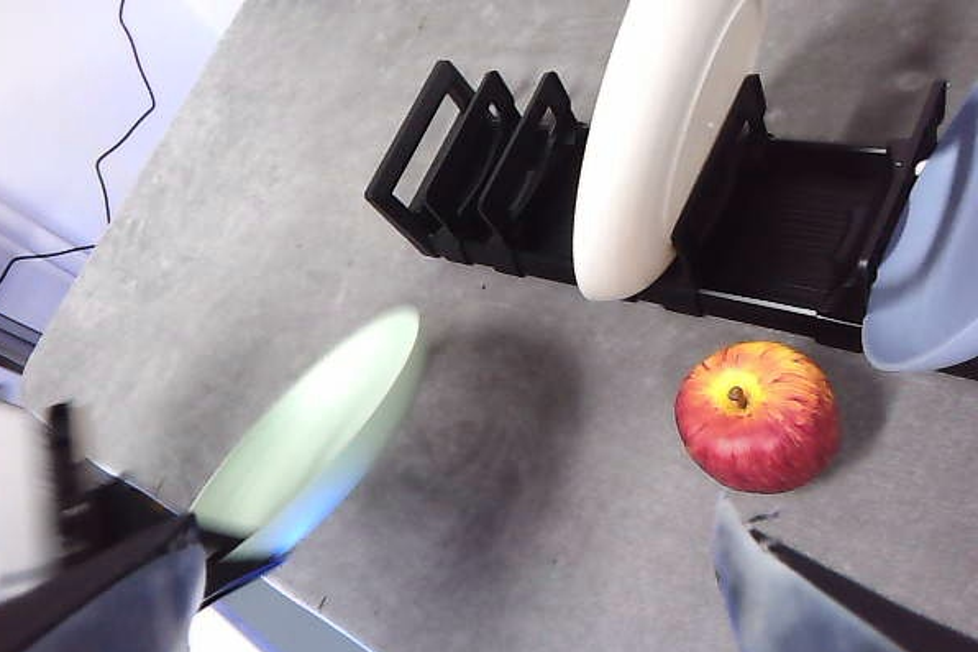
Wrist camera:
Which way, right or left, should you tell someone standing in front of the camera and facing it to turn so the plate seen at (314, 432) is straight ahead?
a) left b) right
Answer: b
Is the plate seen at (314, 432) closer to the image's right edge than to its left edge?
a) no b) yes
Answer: a
